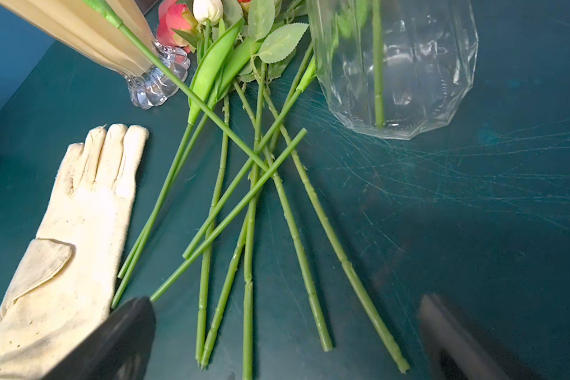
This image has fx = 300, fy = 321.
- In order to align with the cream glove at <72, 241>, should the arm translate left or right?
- Left.
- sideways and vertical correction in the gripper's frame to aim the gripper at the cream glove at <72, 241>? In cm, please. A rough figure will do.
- Left by 22 centimeters; down by 14 centimeters.
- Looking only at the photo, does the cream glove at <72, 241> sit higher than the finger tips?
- Yes.
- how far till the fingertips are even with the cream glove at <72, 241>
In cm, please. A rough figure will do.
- 18 centimeters.
